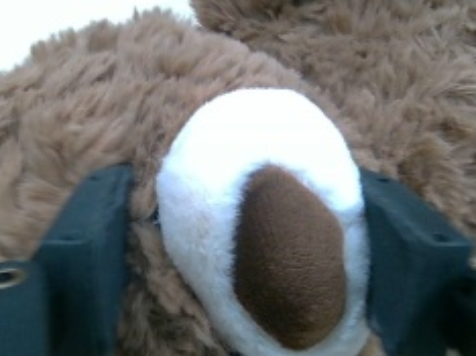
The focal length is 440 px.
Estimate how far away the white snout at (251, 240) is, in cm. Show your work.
True size: about 4.0 cm
Endpoints: (167, 251), (365, 227)
Size in pixels = sqrt((365 - 167)^2 + (251 - 227)^2) = 199 px
Distance = focal length * true size / size in pixels = 440 * 4.0 / 199 = 8.8 cm
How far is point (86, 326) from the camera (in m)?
0.075
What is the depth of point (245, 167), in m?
0.087
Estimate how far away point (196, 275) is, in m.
0.089
